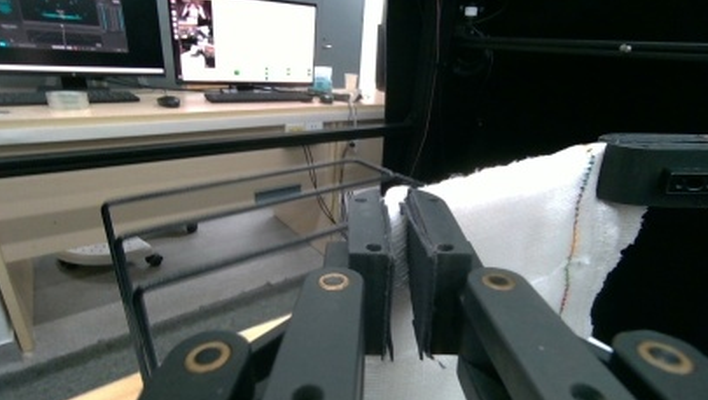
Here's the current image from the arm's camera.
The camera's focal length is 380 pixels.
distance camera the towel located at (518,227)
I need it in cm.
Looking through the camera, the towel located at (518,227) is about 13.6 cm away.

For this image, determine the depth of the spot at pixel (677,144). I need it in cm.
From the viewpoint of this photo, the spot at pixel (677,144) is 14.9 cm away.

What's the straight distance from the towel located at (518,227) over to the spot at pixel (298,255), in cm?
The Euclidean distance from the towel located at (518,227) to the spot at pixel (298,255) measures 178.9 cm.

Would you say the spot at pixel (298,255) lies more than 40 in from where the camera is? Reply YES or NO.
YES

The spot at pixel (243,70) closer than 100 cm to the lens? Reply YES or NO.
NO

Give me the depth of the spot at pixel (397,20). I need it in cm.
The distance between the lens and the spot at pixel (397,20) is 131.6 cm.

